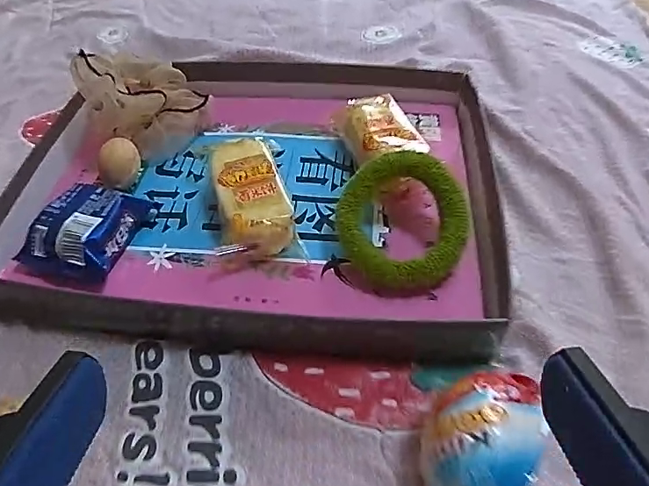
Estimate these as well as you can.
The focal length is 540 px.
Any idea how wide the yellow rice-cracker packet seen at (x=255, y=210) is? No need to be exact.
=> 4 centimetres.
